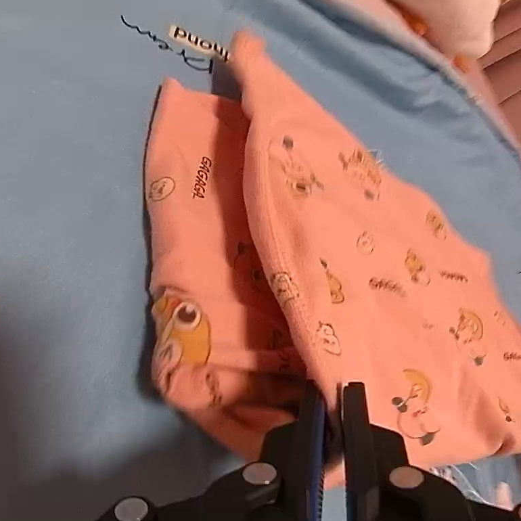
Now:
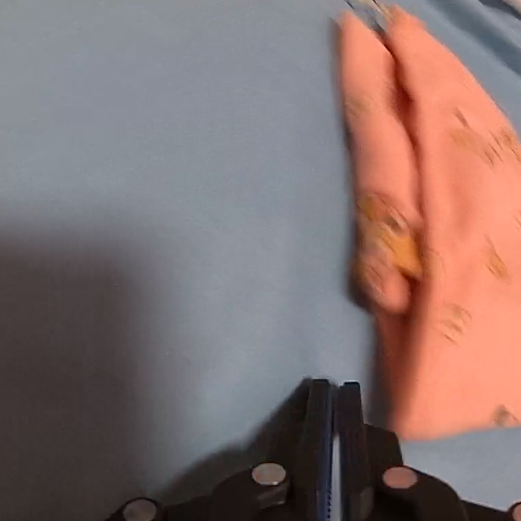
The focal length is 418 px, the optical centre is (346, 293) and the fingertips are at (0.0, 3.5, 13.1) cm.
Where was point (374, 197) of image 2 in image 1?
[169, 295]
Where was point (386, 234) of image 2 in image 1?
[178, 329]
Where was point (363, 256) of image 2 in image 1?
[157, 358]
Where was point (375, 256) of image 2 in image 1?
[167, 358]
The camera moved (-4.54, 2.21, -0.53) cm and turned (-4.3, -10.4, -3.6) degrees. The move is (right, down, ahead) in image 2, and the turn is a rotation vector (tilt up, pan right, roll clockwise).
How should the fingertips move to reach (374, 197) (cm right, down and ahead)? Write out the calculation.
In image 1: (169, 295)
Lens distortion: too large to triangulate
Depth: about 15.6 cm
Right of the camera = (x - centre x) * depth / focal length = (374 - 346) * 15.6 / 418 = 1.0 cm
Down from the camera = (y - centre y) * depth / focal length = (197 - 293) * 15.6 / 418 = -3.6 cm
Offset = (right, down, depth) - fingertips = (1.0, -3.6, 15.6) - (0.0, 3.5, 13.1) = (1.0, -7.1, 2.5) cm
If I closed now, would that point be between the fingertips? no
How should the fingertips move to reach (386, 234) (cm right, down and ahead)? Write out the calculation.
In image 1: (178, 329)
Lens distortion: too large to triangulate
Depth: about 14.9 cm
Right of the camera = (x - centre x) * depth / focal length = (386 - 346) * 14.9 / 418 = 1.4 cm
Down from the camera = (y - centre y) * depth / focal length = (234 - 293) * 14.9 / 418 = -2.1 cm
Offset = (right, down, depth) - fingertips = (1.4, -2.1, 14.9) - (0.0, 3.5, 13.1) = (1.4, -5.6, 1.8) cm
If I closed now, would that point be between the fingertips? no
